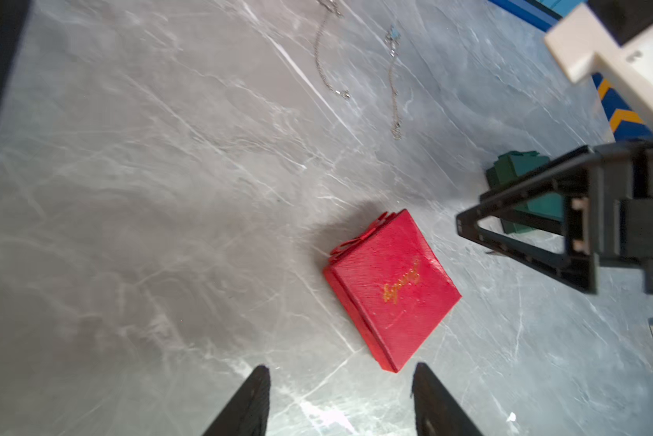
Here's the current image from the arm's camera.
In the camera image, which side of the hand is the dark green box at (x=511, y=165) on: right or left?
=> right
Using the lid at (x=394, y=288) as the anchor, which vertical direction in the image is the dark green box at (x=511, y=165)? Answer up or down.
=> up
What horizontal direction, left or right, takes the dark green box at (x=511, y=165) to the lid at (x=394, y=288) in this picture?
=> left
